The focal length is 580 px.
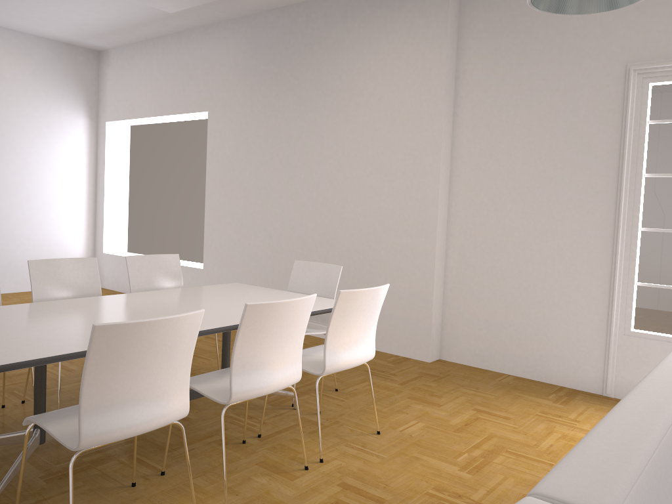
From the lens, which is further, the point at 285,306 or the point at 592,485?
the point at 285,306

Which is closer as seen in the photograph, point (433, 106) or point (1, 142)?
point (433, 106)

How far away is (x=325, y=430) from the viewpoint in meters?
3.55

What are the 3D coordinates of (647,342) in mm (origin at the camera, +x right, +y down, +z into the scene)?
(2306, 758, 4308)

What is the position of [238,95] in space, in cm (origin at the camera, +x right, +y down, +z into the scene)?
(-113, -168, 675)

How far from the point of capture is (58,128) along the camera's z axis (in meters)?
8.22

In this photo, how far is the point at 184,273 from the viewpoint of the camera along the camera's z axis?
7.44m

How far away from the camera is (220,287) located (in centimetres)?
437

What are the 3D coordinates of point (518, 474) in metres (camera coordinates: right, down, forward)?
(0.96, 1.24, 3.07)

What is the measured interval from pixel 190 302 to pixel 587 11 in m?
2.69

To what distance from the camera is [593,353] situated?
14.9 feet

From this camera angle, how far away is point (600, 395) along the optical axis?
14.8 ft

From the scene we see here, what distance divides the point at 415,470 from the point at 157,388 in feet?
4.94

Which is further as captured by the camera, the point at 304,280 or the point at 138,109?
the point at 138,109

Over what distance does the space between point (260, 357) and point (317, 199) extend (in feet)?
11.4

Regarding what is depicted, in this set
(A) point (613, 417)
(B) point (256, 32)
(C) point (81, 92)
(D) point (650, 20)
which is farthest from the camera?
(C) point (81, 92)

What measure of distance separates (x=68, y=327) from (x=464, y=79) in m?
3.87

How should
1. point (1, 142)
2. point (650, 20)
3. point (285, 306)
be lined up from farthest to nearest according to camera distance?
point (1, 142) → point (650, 20) → point (285, 306)

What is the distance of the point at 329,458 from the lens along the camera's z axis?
3.16m

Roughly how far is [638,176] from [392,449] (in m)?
2.74

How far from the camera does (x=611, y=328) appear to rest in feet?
14.5

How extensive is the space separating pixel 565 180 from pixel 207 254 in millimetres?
4288

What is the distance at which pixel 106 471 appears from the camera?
2.89m
